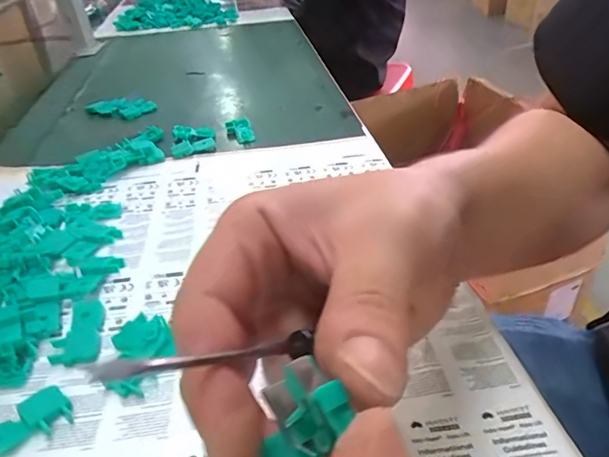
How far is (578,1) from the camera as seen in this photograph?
30.5cm

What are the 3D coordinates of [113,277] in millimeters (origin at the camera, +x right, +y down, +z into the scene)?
(-129, 33, 311)

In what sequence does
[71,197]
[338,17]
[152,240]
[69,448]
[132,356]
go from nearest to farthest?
[69,448]
[132,356]
[152,240]
[71,197]
[338,17]

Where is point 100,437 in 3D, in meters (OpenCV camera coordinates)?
(-0.098, 0.101, 0.223)

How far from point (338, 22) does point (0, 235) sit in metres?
0.800

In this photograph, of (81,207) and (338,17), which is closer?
(81,207)

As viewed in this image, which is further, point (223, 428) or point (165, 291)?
point (165, 291)

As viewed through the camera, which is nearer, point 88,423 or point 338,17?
point 88,423

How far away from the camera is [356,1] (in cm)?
97.2

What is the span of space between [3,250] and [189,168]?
0.171 metres

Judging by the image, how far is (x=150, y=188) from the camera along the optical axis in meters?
0.406

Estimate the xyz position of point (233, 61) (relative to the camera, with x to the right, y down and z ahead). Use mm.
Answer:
(-111, -262, 725)

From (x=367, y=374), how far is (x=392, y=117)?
1003mm

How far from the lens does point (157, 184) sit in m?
0.412

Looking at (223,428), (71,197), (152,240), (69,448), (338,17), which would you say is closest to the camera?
(223,428)

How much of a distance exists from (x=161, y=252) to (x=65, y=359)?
0.329 feet

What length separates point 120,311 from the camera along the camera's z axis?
0.950ft

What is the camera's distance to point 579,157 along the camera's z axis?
0.958 feet

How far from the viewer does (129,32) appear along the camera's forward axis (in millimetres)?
895

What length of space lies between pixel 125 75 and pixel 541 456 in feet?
2.617

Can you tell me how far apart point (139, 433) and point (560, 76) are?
13.41 inches

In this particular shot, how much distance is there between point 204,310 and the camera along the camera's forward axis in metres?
0.124

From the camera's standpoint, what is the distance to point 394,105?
1.031 metres
